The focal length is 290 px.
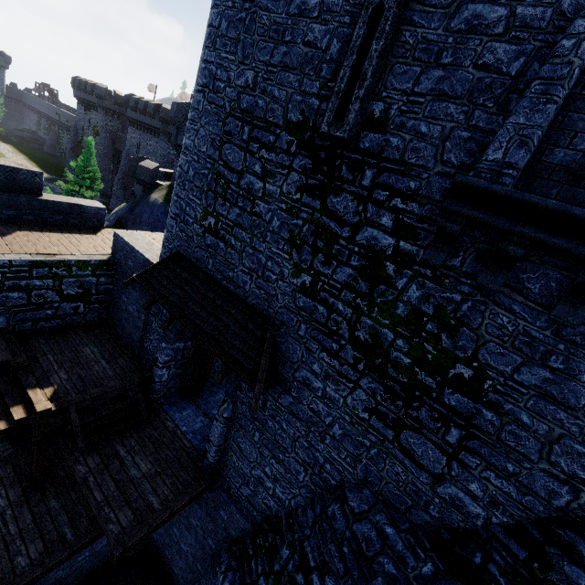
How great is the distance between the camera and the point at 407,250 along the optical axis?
17.5ft

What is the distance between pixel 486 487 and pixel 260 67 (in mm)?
9661

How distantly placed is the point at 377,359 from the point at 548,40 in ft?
17.9

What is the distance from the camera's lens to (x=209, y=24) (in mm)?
7680

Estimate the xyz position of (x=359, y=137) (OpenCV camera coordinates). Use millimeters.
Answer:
(1296, -2990, 5645)

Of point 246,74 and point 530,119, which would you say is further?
point 246,74

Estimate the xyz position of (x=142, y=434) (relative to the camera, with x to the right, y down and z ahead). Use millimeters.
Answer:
(-4819, 4556, 9375)

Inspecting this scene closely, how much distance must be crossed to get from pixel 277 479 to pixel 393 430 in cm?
379

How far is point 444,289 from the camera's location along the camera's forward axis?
5.05m

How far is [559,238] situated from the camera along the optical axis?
3.80m

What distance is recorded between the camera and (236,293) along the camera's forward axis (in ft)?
26.1

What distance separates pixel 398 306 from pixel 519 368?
2.03m

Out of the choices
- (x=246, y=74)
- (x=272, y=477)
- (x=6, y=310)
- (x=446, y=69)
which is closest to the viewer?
(x=446, y=69)

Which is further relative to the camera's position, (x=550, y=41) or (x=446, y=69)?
(x=446, y=69)

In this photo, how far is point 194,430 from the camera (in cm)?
1018

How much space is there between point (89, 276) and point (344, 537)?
11.5 m

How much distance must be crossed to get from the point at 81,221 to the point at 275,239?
36.0ft

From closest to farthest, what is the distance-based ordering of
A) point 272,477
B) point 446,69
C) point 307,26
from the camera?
point 446,69, point 307,26, point 272,477

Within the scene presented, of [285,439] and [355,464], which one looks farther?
[285,439]

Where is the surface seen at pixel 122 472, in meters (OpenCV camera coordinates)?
(-4.78, 5.03, 8.20)

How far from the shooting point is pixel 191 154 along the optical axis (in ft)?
27.9

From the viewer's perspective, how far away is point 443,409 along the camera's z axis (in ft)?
17.2

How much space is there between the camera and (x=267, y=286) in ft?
24.0
